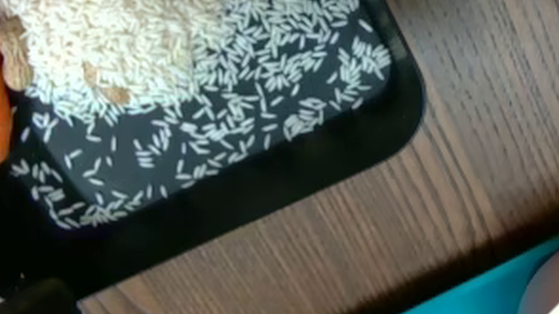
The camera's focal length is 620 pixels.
Along the camera's viewing axis, the surface at (x=124, y=120) is 27 cm out.
The depth at the surface at (x=464, y=252) is 28 cm.
Out of the surface at (x=343, y=157) and the surface at (x=65, y=252), closest to the camera is the surface at (x=343, y=157).
